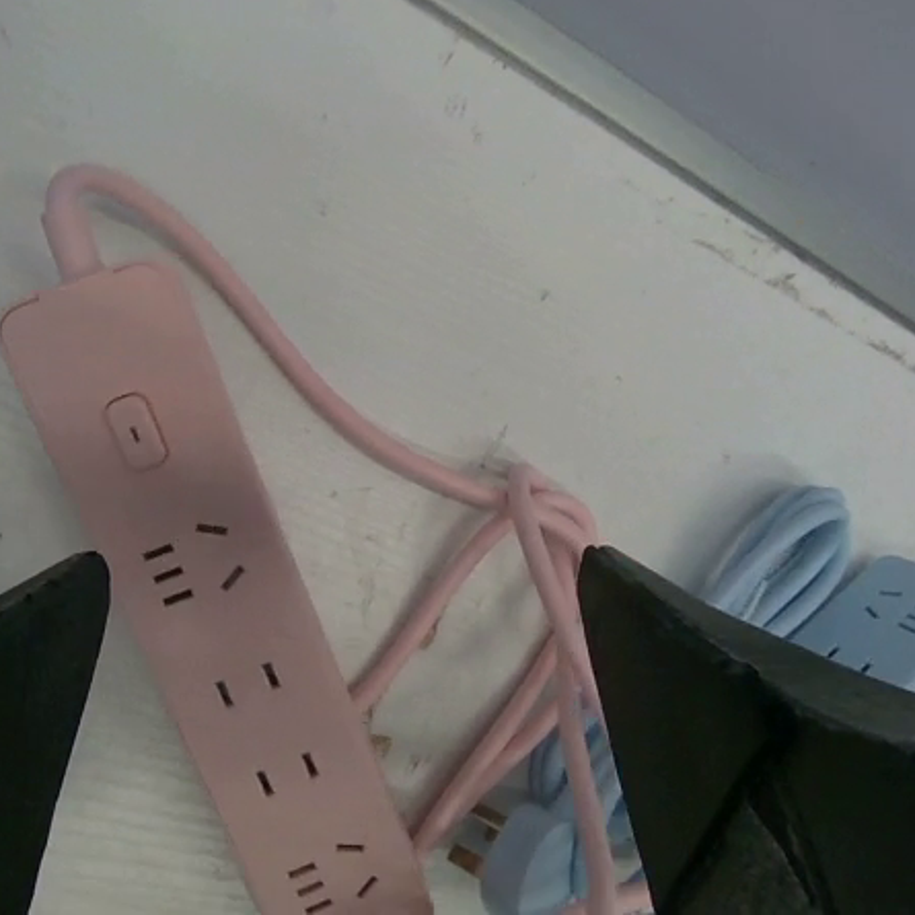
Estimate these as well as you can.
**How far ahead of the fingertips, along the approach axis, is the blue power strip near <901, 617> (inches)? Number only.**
3.1

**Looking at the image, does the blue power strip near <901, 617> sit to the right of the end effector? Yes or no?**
yes

